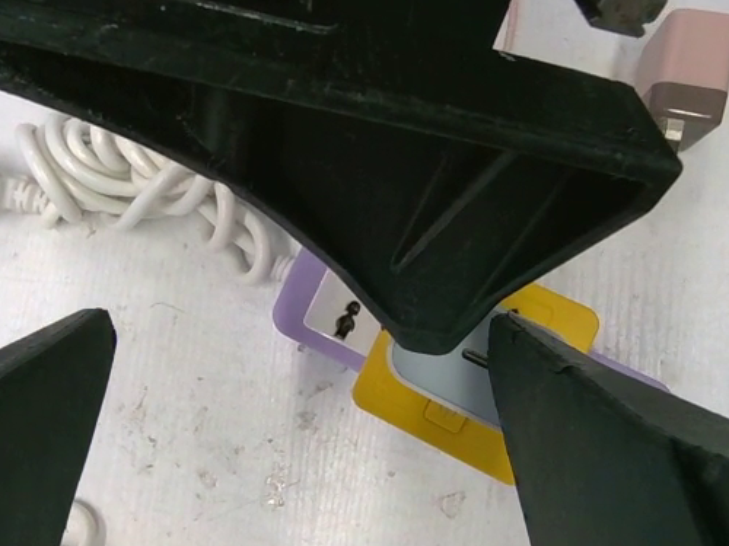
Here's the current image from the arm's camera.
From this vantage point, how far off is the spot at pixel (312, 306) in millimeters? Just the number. 264
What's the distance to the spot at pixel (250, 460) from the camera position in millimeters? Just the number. 293
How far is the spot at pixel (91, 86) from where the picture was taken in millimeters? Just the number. 82
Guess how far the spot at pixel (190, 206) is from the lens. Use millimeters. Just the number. 264
